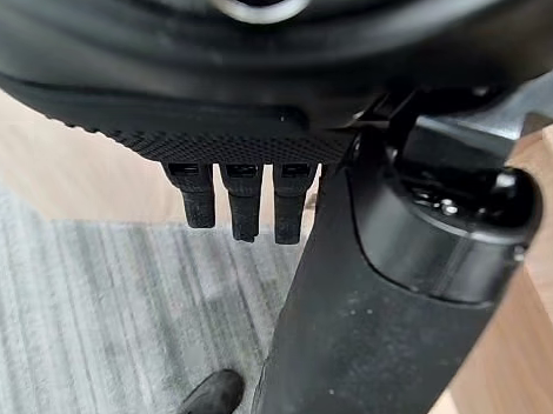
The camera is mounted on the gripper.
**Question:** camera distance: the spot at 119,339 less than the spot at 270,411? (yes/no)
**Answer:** No.

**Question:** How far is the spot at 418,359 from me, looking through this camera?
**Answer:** Roughly 60 millimeters.

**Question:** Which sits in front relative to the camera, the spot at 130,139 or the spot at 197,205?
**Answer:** The spot at 130,139.

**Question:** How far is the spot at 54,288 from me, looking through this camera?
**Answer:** Roughly 583 millimeters.

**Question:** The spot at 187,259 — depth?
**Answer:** Roughly 628 millimeters.

